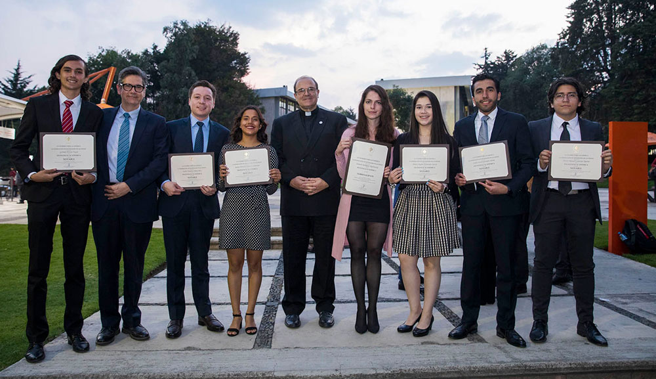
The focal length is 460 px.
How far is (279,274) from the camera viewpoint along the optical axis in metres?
6.06

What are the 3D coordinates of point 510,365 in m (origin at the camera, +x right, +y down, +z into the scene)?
(1.18, 1.14, 3.01)

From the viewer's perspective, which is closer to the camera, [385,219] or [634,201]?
[385,219]

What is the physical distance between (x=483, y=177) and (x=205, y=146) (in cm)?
228

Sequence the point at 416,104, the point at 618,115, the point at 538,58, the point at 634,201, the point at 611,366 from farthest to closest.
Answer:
the point at 538,58 > the point at 618,115 > the point at 634,201 > the point at 416,104 > the point at 611,366

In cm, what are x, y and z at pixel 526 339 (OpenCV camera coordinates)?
(153, 116, 357)

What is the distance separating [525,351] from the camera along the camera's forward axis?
10.7ft

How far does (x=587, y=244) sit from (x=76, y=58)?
4154 mm

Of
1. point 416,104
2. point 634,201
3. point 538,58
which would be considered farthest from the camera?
point 538,58

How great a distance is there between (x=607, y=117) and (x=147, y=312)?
114 feet

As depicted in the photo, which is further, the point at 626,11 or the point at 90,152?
the point at 626,11

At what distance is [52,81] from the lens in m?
3.48

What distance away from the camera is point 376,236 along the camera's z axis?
3773mm

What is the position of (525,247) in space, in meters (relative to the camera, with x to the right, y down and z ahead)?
(1.73, 0.51, 4.07)

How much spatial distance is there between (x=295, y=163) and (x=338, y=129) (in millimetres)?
490

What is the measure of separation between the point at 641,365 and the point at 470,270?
48.7 inches

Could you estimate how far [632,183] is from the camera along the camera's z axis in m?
6.95

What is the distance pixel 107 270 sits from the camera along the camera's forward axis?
11.9ft

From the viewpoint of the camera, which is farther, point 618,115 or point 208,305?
point 618,115

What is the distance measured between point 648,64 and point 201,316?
108 feet

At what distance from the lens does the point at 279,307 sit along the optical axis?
455 cm

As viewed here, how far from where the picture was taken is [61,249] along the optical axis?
7.44 metres

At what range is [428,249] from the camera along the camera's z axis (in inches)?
143
